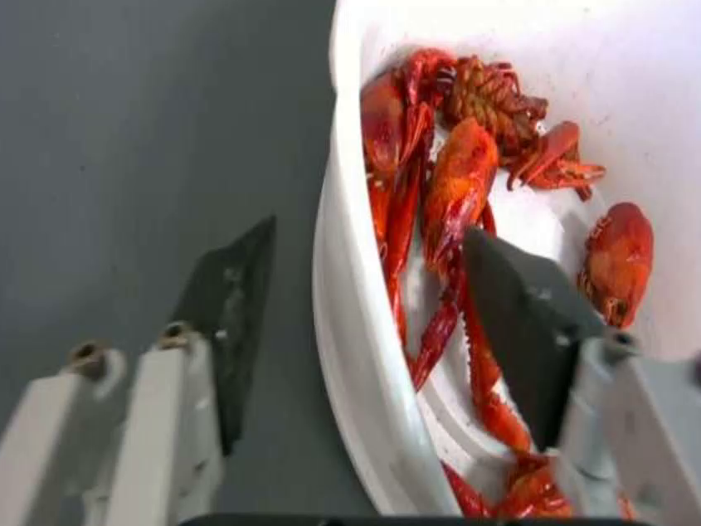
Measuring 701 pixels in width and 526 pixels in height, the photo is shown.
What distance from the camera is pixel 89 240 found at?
149 mm

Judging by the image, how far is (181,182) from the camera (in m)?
0.168

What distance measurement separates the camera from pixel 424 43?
0.179m

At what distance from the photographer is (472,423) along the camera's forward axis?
179mm

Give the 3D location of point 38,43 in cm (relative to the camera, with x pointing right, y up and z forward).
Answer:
(-12.9, 6.8, 16.0)

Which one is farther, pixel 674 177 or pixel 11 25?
pixel 674 177

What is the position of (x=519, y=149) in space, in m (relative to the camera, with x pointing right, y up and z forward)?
(0.080, 0.040, 0.194)

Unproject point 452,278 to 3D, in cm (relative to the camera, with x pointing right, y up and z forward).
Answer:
(4.0, -0.4, 16.2)

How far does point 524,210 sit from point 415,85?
73 mm

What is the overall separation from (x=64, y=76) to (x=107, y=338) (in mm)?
85

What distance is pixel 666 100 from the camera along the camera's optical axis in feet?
0.649

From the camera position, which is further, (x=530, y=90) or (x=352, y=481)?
(x=530, y=90)

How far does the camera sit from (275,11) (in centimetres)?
21.2

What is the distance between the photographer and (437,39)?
0.598ft

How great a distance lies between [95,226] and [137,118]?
40 millimetres

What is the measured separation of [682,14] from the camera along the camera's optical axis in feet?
0.606

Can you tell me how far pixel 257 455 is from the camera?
0.154 m

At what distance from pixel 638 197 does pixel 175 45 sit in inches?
9.33

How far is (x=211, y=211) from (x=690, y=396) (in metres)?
0.157

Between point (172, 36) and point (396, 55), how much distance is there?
10.4cm

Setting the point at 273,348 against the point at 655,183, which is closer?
the point at 273,348
